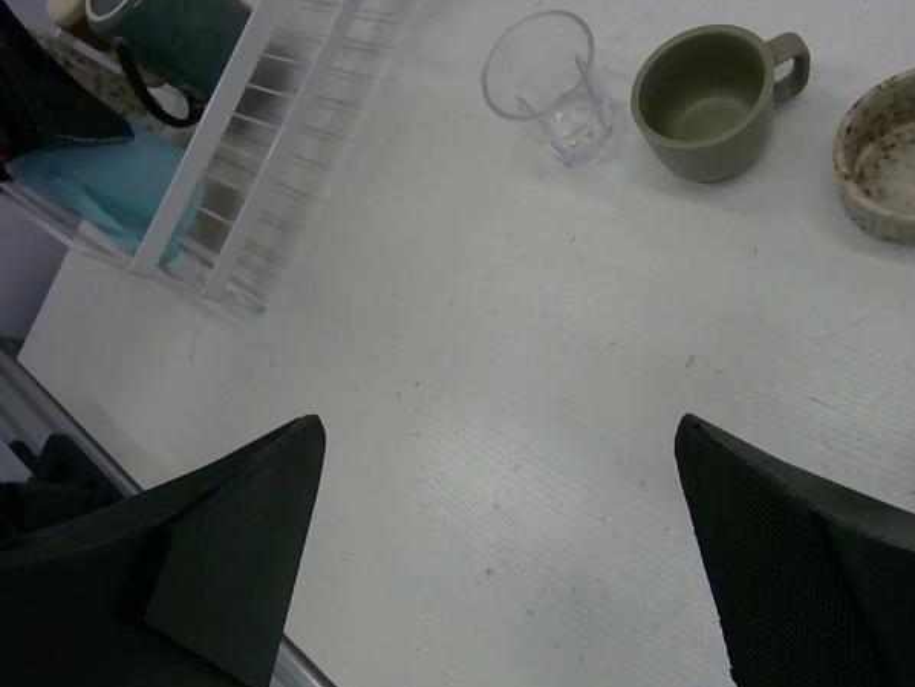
Input: If you removed whichever of the speckled tan cup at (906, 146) or the dark grey mug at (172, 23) is further right in the image, which would remain?
Output: the dark grey mug
Input: If a portrait-mode effect kept the foreground crisp and blurred the background, which of the speckled tan cup or the dark grey mug would end up blurrier?
Output: the dark grey mug
Input: If horizontal pixel positions are counted from the image's left edge, is the dark grey mug's value smaller or larger than the gripper's?
Output: smaller
Input: Someone who gets it wrong says the speckled tan cup is on which side of the gripper in the camera view, left or right?
Output: left
Input: If the rule is 'grab the speckled tan cup unless it is farther from the camera than the dark grey mug', should the speckled tan cup be grabbed?
Output: yes
